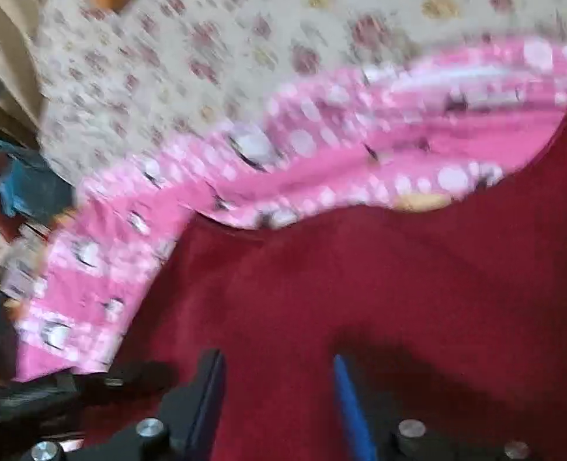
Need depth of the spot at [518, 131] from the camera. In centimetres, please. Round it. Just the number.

18

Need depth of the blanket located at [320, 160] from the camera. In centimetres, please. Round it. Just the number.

28

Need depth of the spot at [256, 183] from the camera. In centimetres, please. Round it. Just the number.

32

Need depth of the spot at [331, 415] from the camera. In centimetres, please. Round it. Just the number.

13

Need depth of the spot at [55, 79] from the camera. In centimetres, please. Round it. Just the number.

53

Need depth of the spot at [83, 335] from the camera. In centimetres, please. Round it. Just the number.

45

